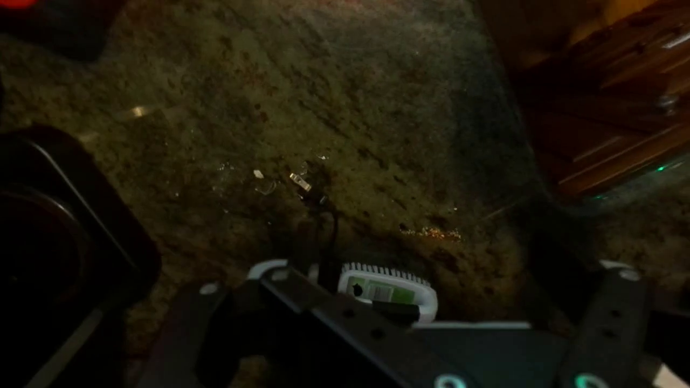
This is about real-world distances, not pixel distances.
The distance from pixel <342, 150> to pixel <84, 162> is 25.4 centimeters.
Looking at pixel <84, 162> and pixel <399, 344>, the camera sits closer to pixel <399, 344>.
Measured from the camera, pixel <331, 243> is 43.2 centimeters away.
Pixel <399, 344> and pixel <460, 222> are 36.3 centimeters apart.
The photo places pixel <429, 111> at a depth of 38.8 centimeters.
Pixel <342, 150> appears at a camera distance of 40.0 centimeters.
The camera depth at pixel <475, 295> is 45.5 centimeters.
